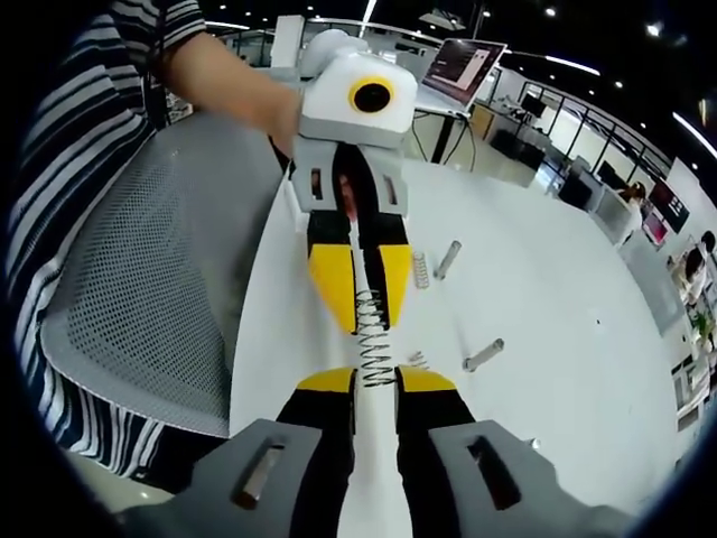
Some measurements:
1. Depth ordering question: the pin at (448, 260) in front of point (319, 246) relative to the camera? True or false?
false
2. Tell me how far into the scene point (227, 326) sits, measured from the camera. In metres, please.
0.220 metres
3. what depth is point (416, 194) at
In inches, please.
17.0 inches
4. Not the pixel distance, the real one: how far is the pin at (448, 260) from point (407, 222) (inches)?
4.6 inches
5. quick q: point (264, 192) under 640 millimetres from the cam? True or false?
true
